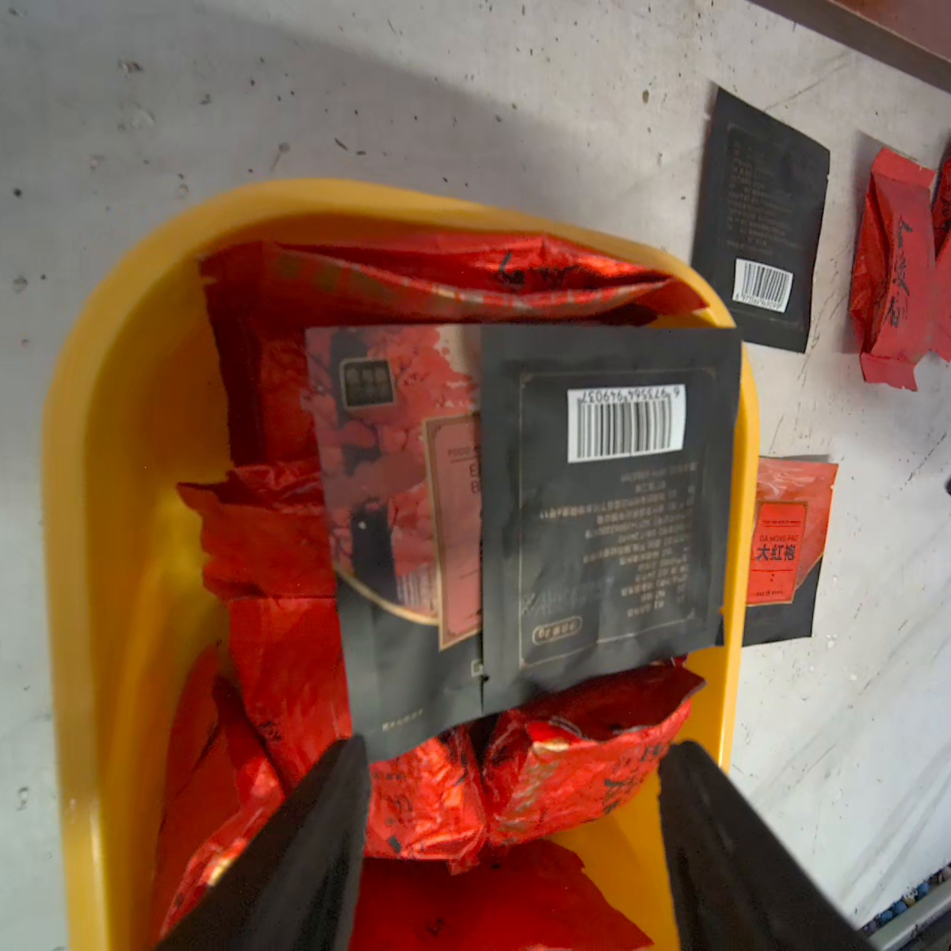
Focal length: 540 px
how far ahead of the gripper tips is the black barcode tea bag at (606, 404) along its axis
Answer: 6.1 cm
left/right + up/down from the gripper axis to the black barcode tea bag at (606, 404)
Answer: 2.0 cm to the right, 4.2 cm up
